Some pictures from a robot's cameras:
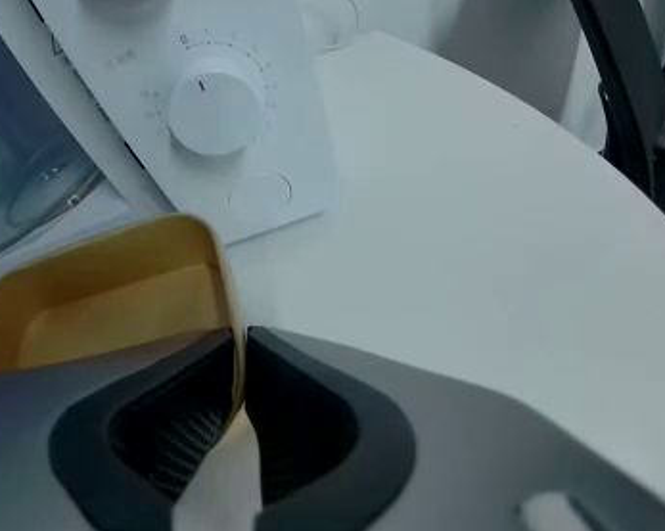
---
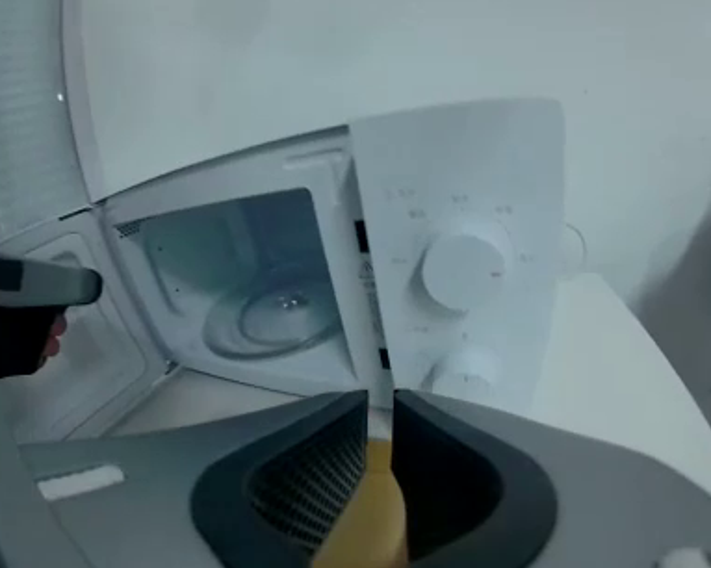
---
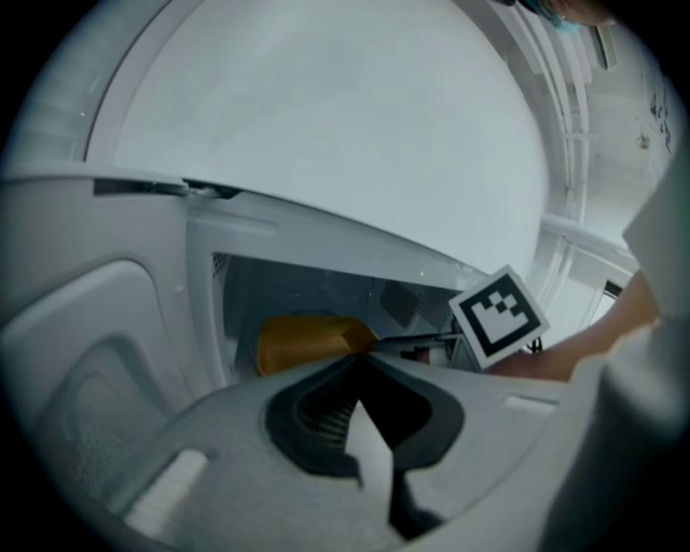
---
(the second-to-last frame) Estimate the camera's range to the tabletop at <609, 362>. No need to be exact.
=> Roughly 22 centimeters.
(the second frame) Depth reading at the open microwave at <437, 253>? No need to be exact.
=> Maybe 12 centimeters.
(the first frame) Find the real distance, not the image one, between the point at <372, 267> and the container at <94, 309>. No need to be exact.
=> Straight line: 16 centimeters.
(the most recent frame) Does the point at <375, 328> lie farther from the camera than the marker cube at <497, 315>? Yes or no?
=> yes
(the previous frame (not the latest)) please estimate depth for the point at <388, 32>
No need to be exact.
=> About 35 centimeters from the camera.
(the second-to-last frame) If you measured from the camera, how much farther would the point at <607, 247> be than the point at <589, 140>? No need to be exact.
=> Around 5 centimeters, I think.
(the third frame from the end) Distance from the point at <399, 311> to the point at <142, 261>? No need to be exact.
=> Roughly 14 centimeters.
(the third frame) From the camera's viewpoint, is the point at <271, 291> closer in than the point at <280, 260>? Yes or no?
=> no
